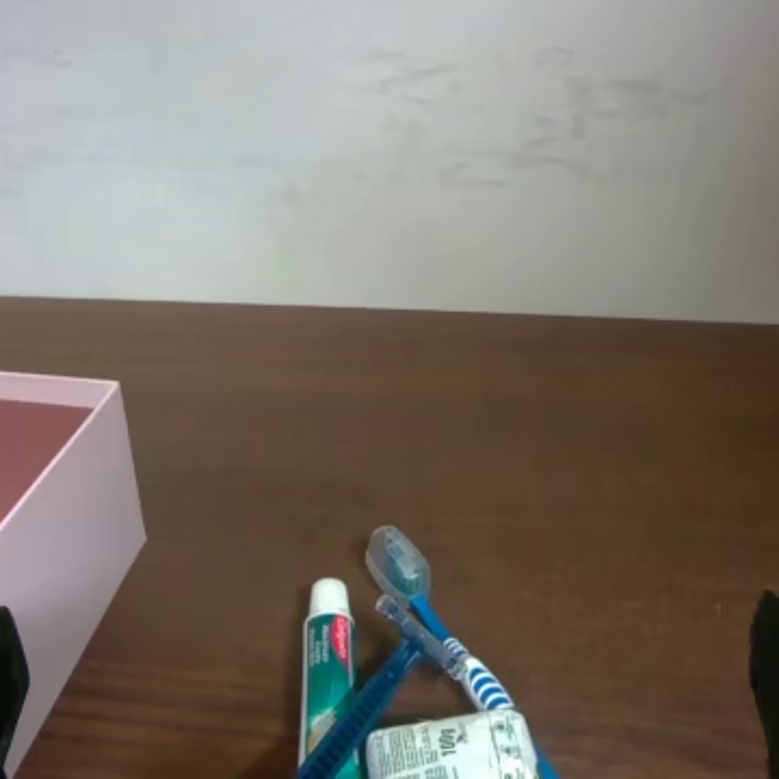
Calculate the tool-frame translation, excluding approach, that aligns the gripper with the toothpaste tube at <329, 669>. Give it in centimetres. Left 1.2 cm / down 13.8 cm.
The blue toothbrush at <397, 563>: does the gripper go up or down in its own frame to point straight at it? Down.
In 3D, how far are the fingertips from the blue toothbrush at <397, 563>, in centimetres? 23.2 cm.
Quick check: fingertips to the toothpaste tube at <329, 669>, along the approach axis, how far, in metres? 0.126 m.
